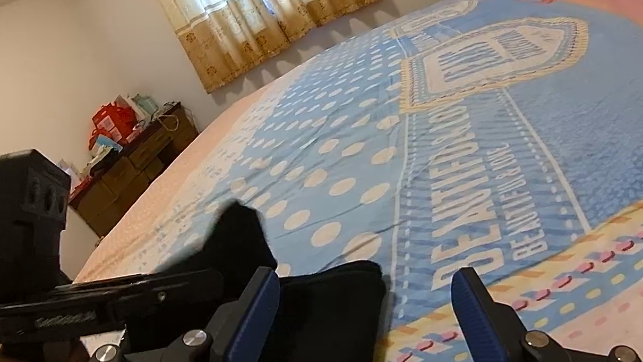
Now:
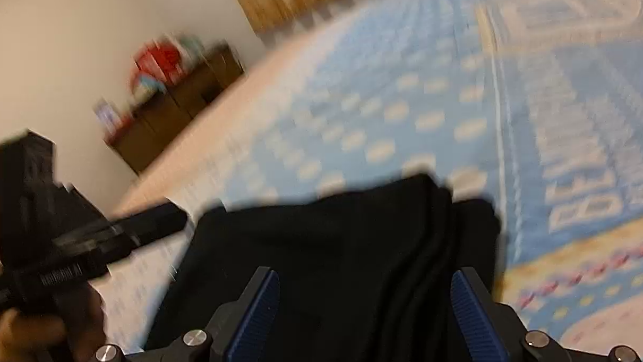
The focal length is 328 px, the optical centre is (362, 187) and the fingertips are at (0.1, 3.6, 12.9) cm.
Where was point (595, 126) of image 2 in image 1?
[490, 178]
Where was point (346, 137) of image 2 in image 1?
[270, 205]
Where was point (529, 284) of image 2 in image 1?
[409, 343]
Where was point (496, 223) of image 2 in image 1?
[382, 287]
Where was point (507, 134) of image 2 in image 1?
[406, 195]
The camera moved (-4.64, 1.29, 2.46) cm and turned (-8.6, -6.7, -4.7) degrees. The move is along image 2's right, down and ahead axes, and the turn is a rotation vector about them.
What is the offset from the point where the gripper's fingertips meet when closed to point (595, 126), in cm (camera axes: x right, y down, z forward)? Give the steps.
In image 1: (490, 178)
Lens distortion: too large to triangulate
Depth by eye ≈ 19.2 cm
Right of the camera ≈ 17.1 cm
Down from the camera ≈ -4.5 cm
Offset = (right, down, depth) − fingertips = (17.1, -4.5, 19.2) − (0.1, 3.6, 12.9) = (17.0, -8.1, 6.3) cm
Between the fingers? no
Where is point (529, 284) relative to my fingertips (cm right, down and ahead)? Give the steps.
In image 1: (409, 343)
Lens distortion: too large to triangulate
Depth by eye ≈ 14.8 cm
Right of the camera ≈ 8.6 cm
Down from the camera ≈ 5.0 cm
Offset = (right, down, depth) − fingertips = (8.6, 5.0, 14.8) − (0.1, 3.6, 12.9) = (8.5, 1.4, 1.9) cm
Between the fingers? no
